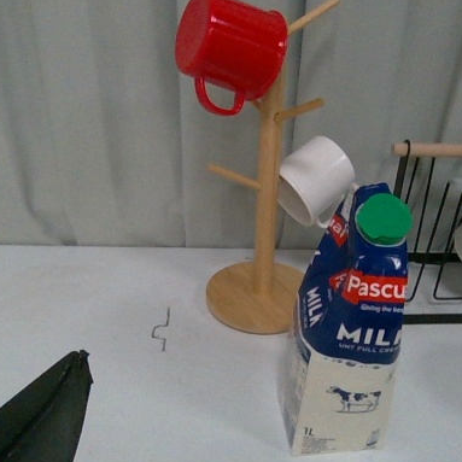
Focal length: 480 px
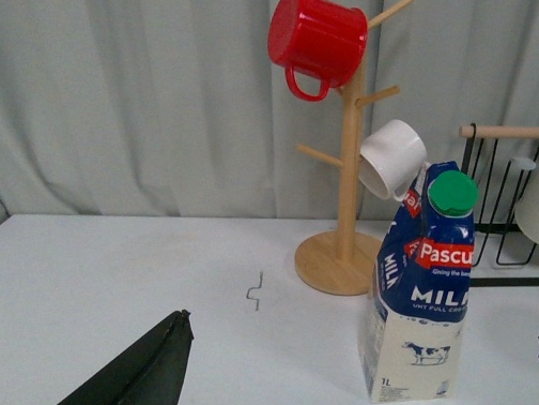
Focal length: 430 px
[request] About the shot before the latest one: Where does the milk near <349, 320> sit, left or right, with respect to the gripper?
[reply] right
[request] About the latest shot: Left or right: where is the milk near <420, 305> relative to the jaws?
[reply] right
